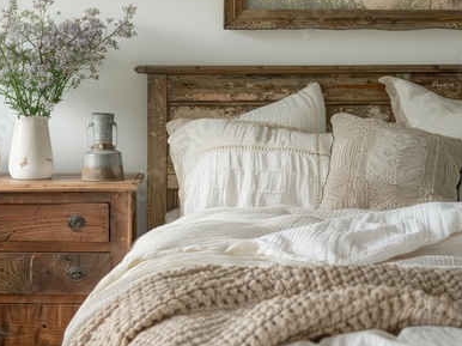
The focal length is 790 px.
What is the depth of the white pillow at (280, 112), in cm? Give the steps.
Edges: (238, 117), (326, 117)
True size ≈ 31.3 cm
Size in the image = 326 - 238 = 88 px
Depth = focal length × true size / size in the image = 790 × 31.3 / 88 = 281.0 cm
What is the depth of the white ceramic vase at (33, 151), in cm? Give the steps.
Edges: (31, 116), (31, 180)
True size ≈ 21.8 cm
Size in the image = 180 - 116 = 64 px
Depth = focal length × true size / size in the image = 790 × 21.8 / 64 = 269.1 cm
